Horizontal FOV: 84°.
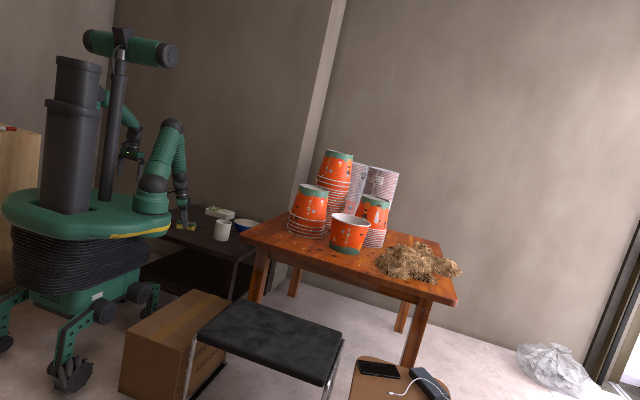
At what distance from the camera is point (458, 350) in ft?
7.218

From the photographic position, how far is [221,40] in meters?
2.268

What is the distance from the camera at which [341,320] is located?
2239mm

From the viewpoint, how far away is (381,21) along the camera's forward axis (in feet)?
7.584

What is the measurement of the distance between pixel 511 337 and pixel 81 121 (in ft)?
8.647

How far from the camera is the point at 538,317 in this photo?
229.6cm

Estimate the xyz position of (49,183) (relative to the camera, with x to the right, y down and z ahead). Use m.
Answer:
(-0.943, -0.058, 1.245)

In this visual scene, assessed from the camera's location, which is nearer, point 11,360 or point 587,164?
point 11,360

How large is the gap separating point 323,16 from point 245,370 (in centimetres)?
194.1

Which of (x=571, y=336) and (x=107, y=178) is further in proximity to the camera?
(x=571, y=336)

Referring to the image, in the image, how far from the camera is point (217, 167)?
2380 mm

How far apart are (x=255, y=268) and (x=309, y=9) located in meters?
1.539

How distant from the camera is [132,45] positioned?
4.445ft

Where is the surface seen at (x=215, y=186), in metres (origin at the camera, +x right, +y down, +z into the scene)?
(-0.702, -0.091, 2.400)

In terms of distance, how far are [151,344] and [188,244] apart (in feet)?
1.803

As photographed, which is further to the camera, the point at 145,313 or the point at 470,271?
the point at 470,271

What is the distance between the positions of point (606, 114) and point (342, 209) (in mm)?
1650

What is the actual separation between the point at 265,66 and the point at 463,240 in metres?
1.692

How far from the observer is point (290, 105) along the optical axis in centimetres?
221.0

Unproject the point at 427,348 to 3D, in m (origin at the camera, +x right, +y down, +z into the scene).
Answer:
(0.644, 0.890, 2.140)

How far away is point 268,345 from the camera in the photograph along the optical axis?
1247 millimetres

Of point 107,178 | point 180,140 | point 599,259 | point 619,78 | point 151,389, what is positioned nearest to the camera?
point 151,389

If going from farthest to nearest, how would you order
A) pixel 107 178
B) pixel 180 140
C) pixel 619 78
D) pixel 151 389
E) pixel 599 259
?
pixel 599 259, pixel 619 78, pixel 180 140, pixel 107 178, pixel 151 389
